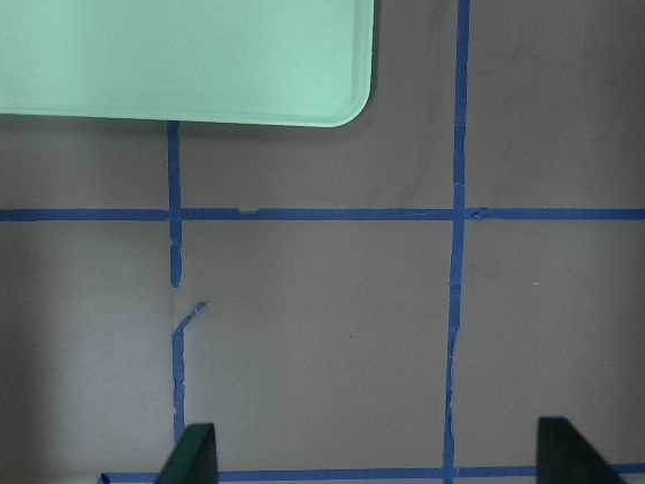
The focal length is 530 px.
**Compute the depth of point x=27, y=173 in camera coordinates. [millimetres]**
448 millimetres

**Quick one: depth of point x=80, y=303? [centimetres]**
46.1 centimetres

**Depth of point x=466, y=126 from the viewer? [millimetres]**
451 millimetres

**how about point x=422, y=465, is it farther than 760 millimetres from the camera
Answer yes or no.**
No

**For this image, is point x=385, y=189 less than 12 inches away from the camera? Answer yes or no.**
No

